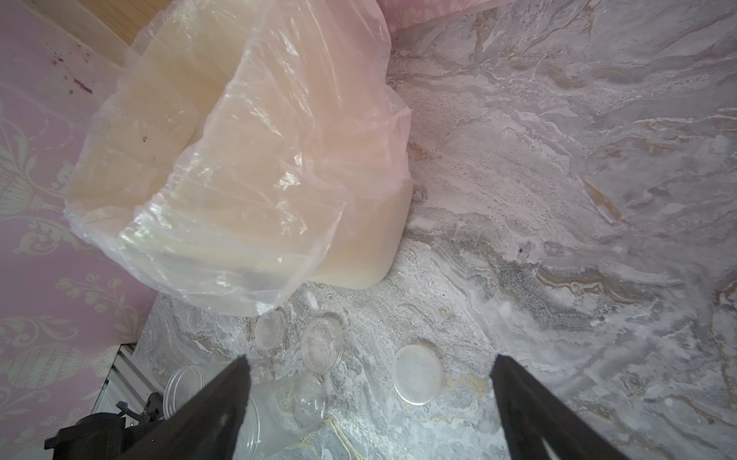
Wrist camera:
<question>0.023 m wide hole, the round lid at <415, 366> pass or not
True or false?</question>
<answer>false</answer>
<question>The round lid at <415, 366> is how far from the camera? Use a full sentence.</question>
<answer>The distance from the camera to the round lid at <415, 366> is 0.293 m.</answer>
